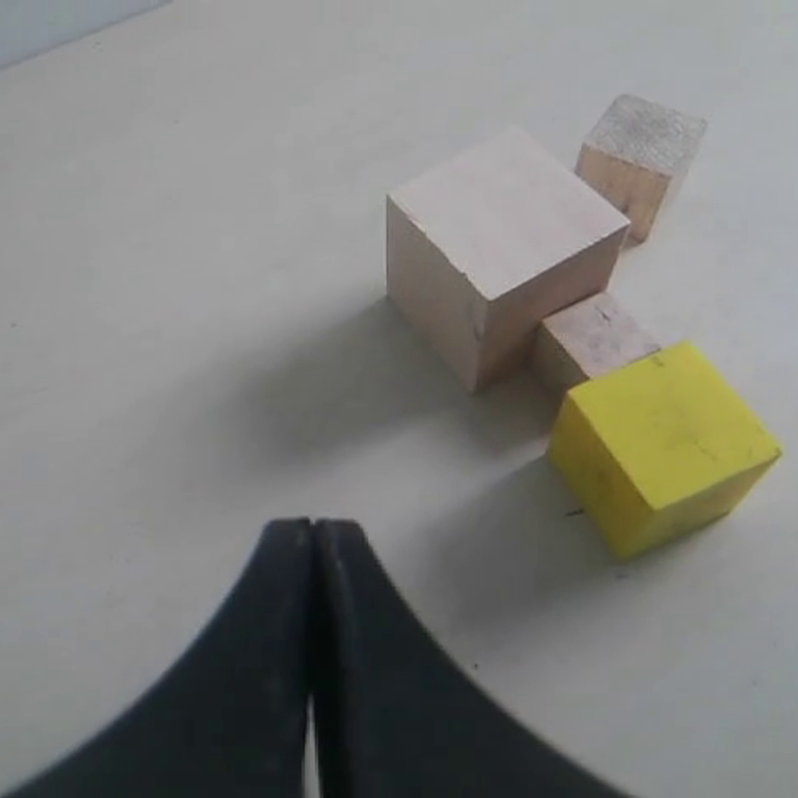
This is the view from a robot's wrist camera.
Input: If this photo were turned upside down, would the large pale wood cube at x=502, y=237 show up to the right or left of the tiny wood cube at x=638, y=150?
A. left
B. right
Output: B
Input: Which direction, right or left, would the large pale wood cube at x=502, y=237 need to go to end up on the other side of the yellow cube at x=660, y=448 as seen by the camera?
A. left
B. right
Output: B
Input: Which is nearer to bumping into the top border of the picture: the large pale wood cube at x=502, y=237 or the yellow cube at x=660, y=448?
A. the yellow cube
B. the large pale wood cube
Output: B
